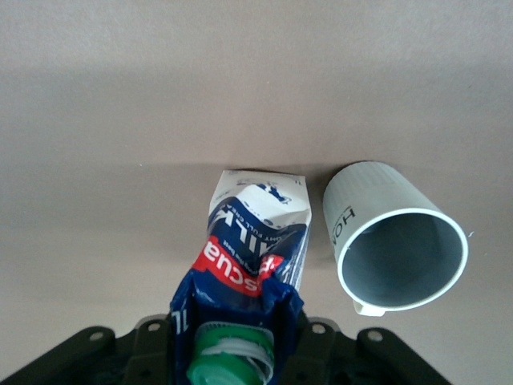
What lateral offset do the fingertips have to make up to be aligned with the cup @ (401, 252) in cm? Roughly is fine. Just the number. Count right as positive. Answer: 13
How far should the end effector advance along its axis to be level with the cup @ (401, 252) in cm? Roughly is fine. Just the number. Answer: 10
